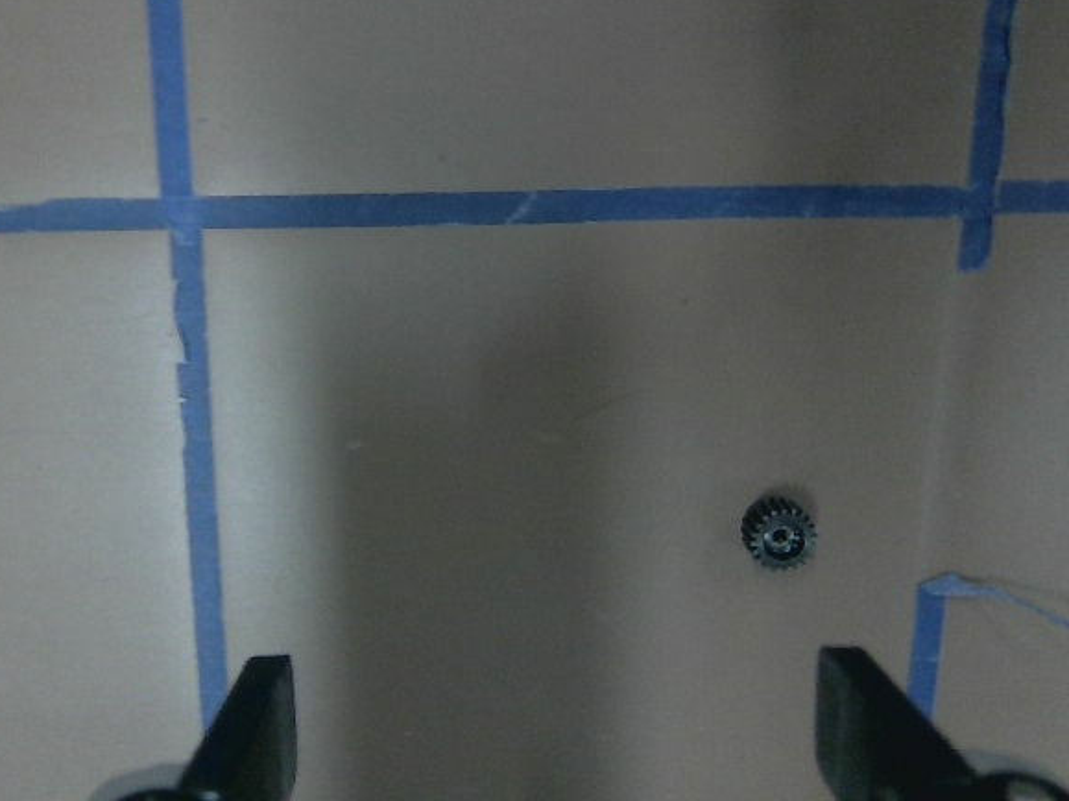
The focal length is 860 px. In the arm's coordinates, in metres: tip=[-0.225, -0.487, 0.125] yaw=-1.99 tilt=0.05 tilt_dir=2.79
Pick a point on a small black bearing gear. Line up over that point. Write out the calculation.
Small black bearing gear: at (780, 534)
Going straight down, the gripper lands at: (522, 478)
Error right in the picture ≈ 0.084 m
Error up in the picture ≈ -0.019 m
Picture right, in the arm's axes = (cos(yaw), sin(yaw)) = (cos(-1.99), sin(-1.99)) = (-0.407, -0.913)
Picture up, in the arm's axes = (-sin(yaw), cos(yaw)) = (0.913, -0.407)
Move = error right * picture right + error up * picture up = 0.084 * (-0.407, -0.913) + (-0.019) * (0.913, -0.407) = (-0.052, -0.069) m
New position = tip + move = (-0.225, -0.487) + (-0.052, -0.069) = (-0.277, -0.556) m
Distance to move = sqrt((-0.052)^2 + (-0.069)^2) = 0.086 m
Already lined up (within 0.02 m)? 0.086 >= 0.02, so no
